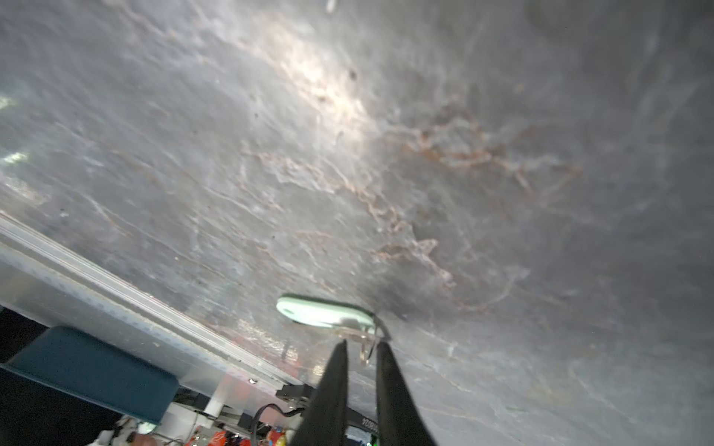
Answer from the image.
Q1. What's the distance to the white tag seen at column 324, row 312 from the camera position?
A1. Estimated at 0.111 metres.

Q2. What's the distance to pixel column 514, row 299 from the camera position?
A2. Estimated at 0.076 metres.

Q3. What's the distance to pixel column 113, row 67 from the camera position?
A3. Estimated at 0.059 metres.

Q4. What's the distance to pixel column 467, row 270 from the camera position?
A4. Estimated at 0.073 metres.

Q5. What's the distance to pixel column 655, row 291 from the camera position?
A5. Estimated at 0.061 metres.

Q6. What's the distance to pixel column 122, row 89 from the camera position?
A6. Estimated at 0.063 metres.

